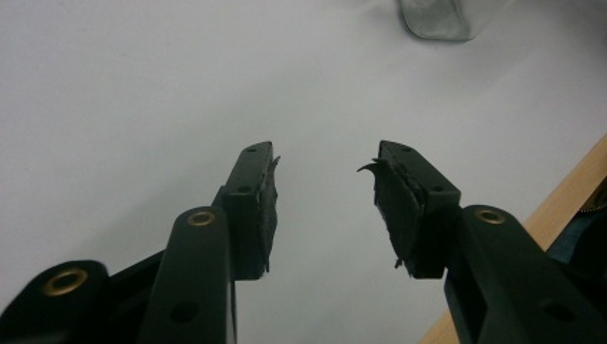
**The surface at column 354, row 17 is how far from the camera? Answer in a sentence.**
Measured from the camera, the surface at column 354, row 17 is 26.0 cm away.

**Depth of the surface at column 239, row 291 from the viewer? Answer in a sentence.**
The distance from the camera to the surface at column 239, row 291 is 18.1 cm.

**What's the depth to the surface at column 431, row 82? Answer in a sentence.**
The camera's distance to the surface at column 431, row 82 comes out to 25.7 cm.

